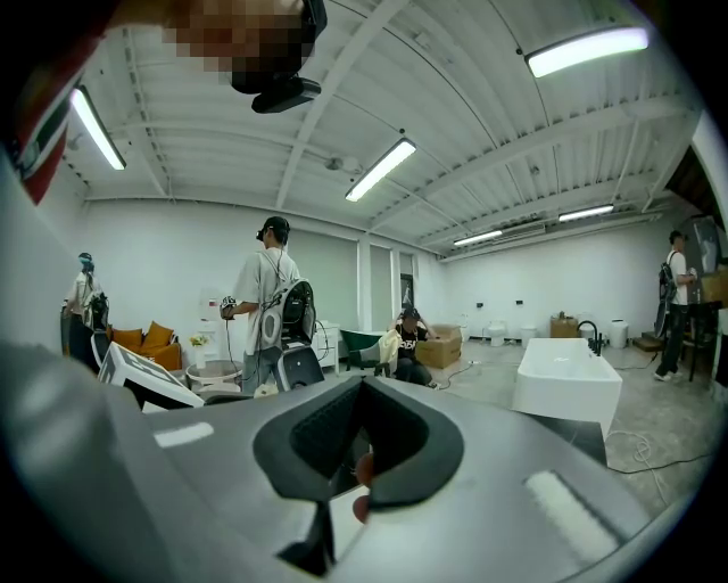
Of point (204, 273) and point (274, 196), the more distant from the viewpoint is point (274, 196).
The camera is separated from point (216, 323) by 187 cm.
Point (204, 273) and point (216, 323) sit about 82 cm from each other.
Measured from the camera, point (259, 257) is 93 cm away.
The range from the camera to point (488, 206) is 265 cm.
